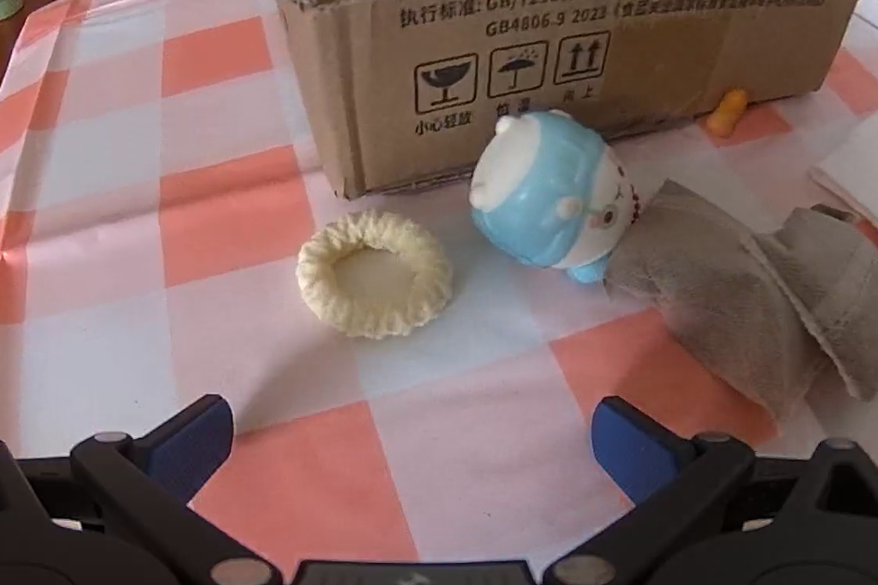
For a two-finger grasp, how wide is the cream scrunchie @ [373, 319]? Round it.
I'd estimate 4cm.

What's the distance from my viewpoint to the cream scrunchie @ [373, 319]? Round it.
I'd say 16cm.

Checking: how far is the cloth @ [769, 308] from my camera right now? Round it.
Approximately 14cm.

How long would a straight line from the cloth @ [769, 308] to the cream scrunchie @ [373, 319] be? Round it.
Somewhere around 11cm.

